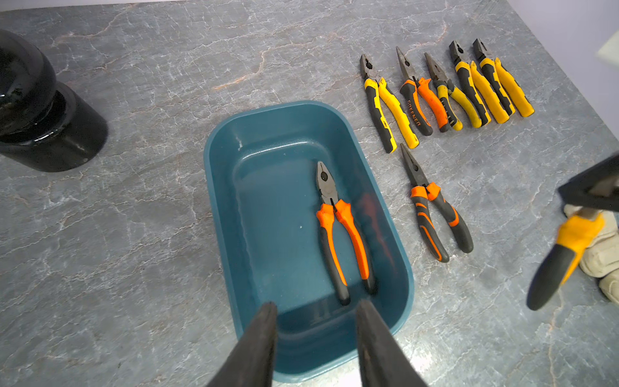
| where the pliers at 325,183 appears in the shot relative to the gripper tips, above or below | Above. |
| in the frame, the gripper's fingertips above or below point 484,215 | Below. |
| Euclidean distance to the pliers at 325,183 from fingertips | 8.1 in. |
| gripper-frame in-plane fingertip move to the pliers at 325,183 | 0.7 in right; 1.4 in down. |
